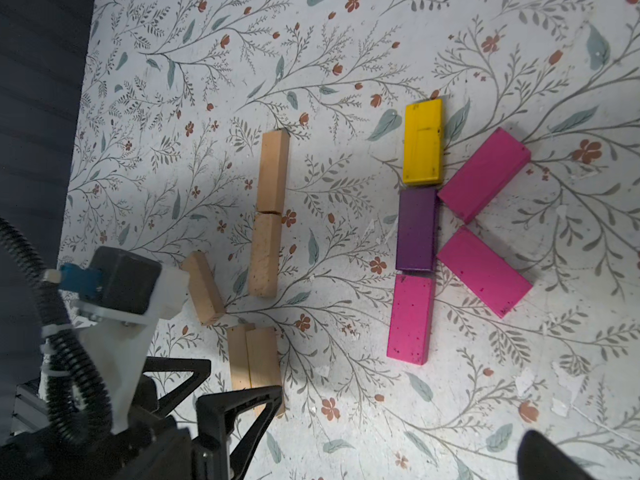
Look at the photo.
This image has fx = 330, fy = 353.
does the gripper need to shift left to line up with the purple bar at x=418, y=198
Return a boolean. False
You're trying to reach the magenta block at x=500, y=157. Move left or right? Right
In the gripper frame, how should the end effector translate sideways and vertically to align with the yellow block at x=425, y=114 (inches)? Right: 2.0 in, up: 2.7 in
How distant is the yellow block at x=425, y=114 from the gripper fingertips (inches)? 9.2 in
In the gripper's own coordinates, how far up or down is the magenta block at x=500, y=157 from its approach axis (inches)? Up: 1.8 in
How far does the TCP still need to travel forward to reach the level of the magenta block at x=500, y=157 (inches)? 6.9 in
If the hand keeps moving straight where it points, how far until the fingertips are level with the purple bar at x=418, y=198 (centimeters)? 18.6 cm
